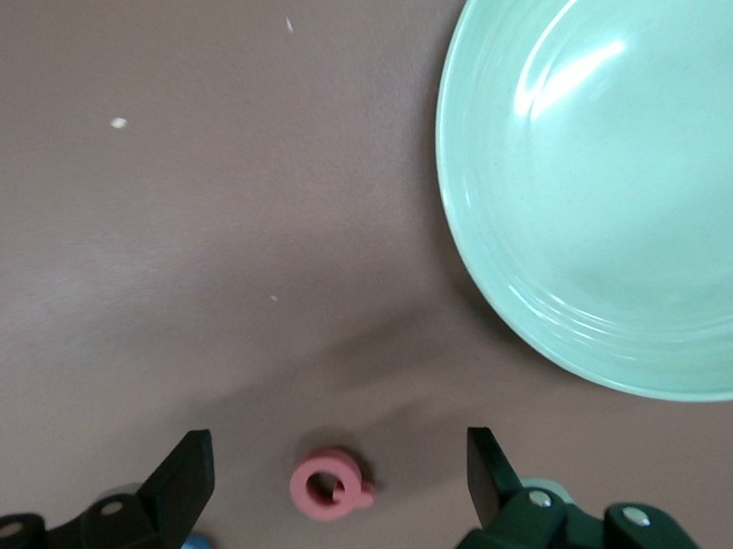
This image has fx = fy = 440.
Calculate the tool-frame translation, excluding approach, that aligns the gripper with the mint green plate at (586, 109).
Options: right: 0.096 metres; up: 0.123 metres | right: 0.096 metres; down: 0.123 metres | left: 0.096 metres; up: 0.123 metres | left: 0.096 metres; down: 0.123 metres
right: 0.096 metres; up: 0.123 metres
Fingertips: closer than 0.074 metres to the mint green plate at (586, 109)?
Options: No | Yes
No
